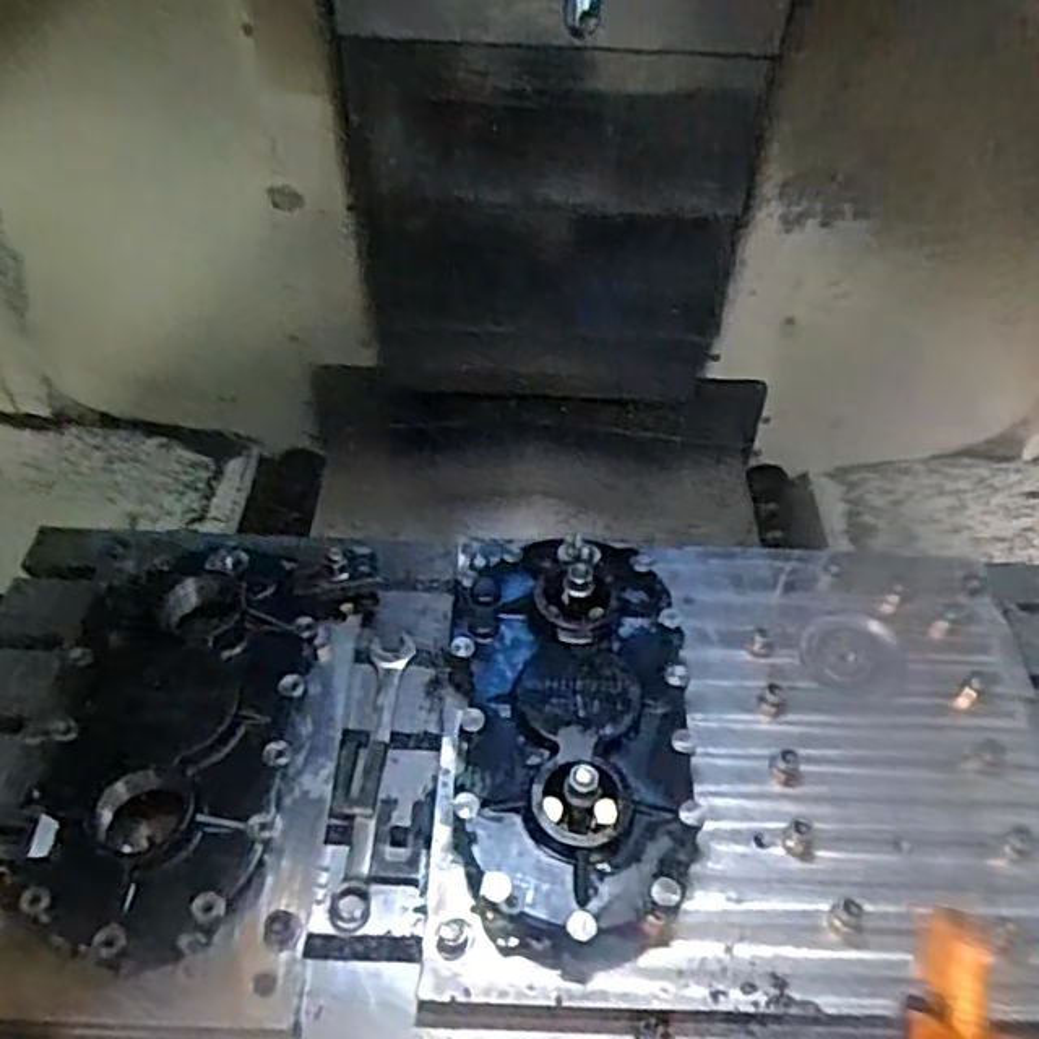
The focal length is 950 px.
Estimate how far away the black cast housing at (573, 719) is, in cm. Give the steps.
Edge pixels: (555, 540), (583, 945)
Actual size ≈ 37.6 cm
Size in the image = √((583 - 555)² + (945 - 540)²) = 406 px
Distance = focal length × actual size / size in the image = 950 × 37.6 / 406 = 88.0 cm
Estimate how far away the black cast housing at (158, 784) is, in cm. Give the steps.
Edge pixels: (232, 549), (100, 964)
Actual size ≈ 40.2 cm
Size in the image = √((232 - 100)² + (964 - 549)²) = 435 px
Distance = focal length × actual size / size in the image = 950 × 40.2 / 435 = 87.8 cm
